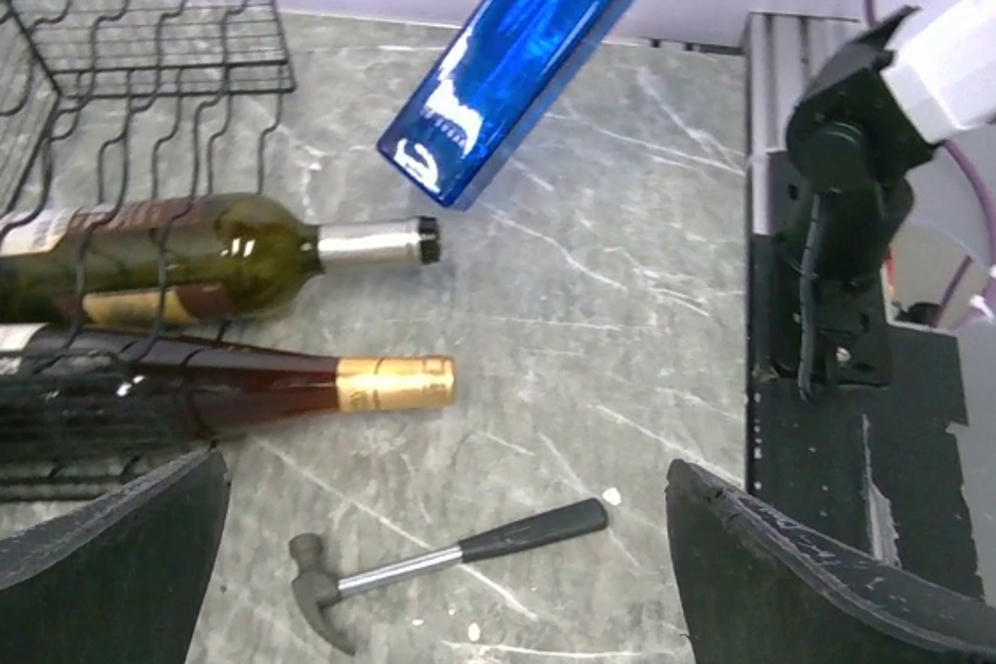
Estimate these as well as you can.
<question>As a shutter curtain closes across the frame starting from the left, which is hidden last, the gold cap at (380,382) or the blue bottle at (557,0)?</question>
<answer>the blue bottle</answer>
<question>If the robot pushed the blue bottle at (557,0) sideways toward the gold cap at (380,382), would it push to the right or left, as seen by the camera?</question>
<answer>left</answer>
